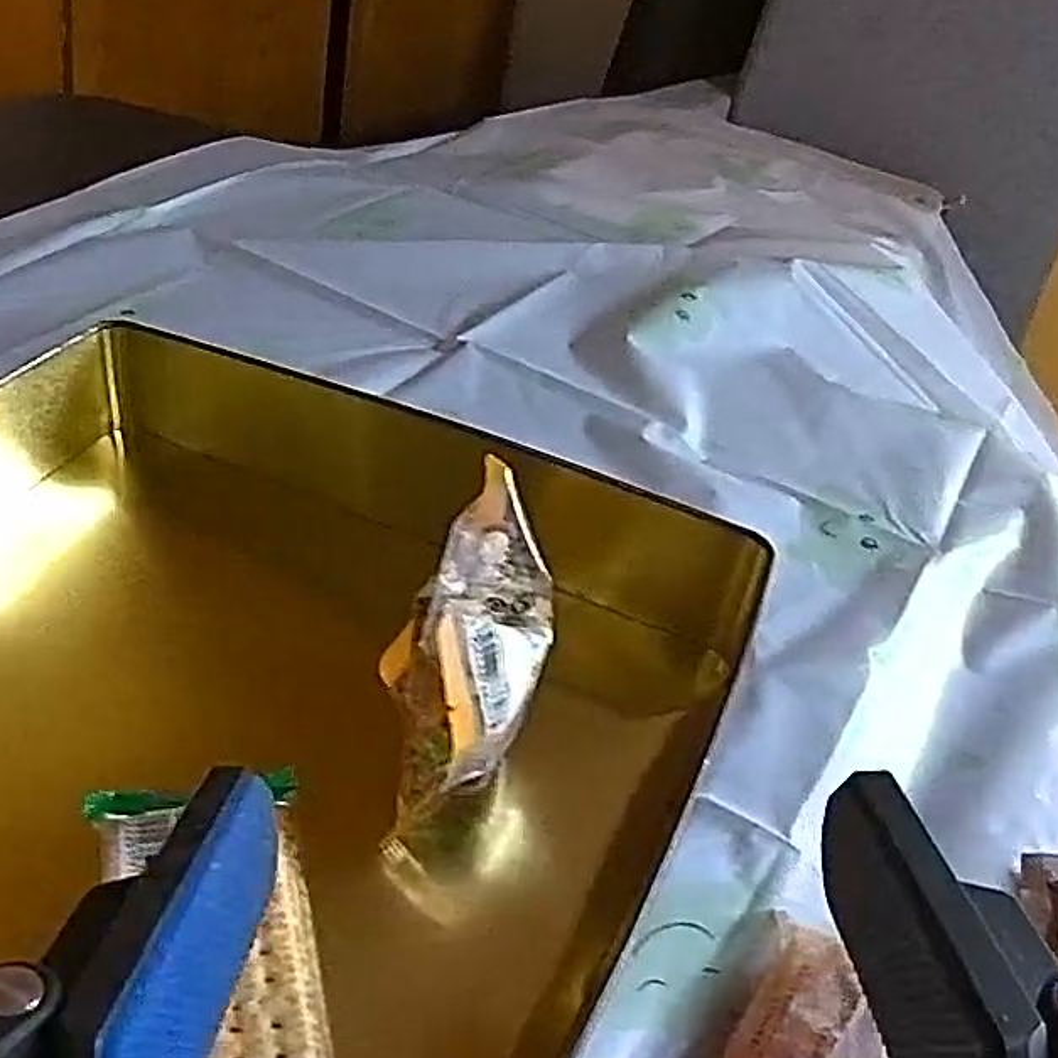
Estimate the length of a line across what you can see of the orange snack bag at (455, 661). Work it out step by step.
Actual size ≈ 3.9 cm
Opposite edges: (397, 636), (535, 695)
Apparent size = √((535 − 397)² + (695 − 636)²) = 150 px
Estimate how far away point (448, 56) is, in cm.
135.5
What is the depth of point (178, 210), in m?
0.592
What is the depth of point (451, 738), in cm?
24.0
